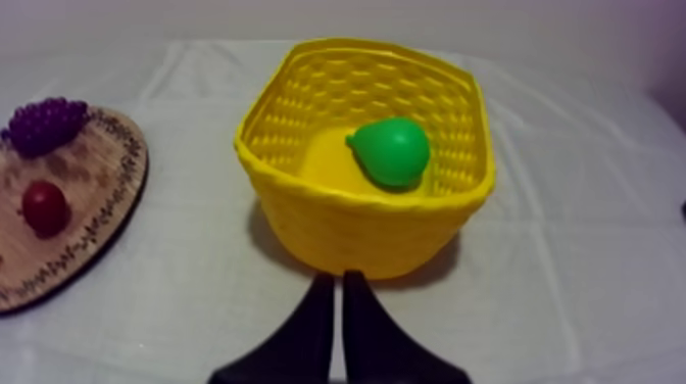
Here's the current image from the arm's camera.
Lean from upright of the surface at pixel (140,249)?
90°
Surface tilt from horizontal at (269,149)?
77°
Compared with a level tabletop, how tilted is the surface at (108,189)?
9°
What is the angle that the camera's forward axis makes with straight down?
44°
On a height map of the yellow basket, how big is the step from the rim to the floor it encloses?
9.9 centimetres
